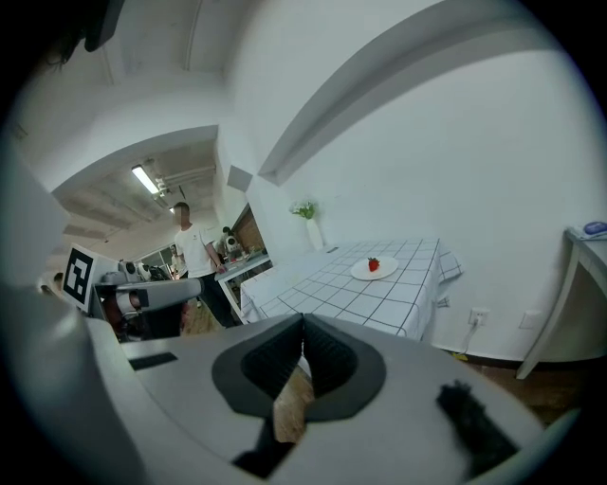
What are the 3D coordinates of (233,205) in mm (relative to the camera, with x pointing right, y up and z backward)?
(-1142, 598, -2049)

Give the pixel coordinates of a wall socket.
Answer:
[478,315]

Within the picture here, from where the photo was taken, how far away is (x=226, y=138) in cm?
89.3

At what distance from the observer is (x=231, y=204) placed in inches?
83.40

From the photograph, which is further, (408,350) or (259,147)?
(259,147)

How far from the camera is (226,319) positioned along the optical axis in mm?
1458

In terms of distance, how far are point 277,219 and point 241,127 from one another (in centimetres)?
85.4

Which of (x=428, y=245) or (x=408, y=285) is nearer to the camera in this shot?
(x=408, y=285)

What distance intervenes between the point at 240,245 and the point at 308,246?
2.053 metres

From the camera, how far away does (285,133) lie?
63.3 centimetres

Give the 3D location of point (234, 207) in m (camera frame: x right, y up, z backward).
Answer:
(-1.128, 0.554, -2.060)

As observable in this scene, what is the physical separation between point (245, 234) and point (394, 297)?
2.506 m

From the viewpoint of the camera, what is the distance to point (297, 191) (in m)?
0.948

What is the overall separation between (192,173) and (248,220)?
171.7 centimetres

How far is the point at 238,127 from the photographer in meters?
0.931

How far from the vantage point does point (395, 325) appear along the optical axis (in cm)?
21.0

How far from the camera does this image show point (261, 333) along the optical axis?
73mm
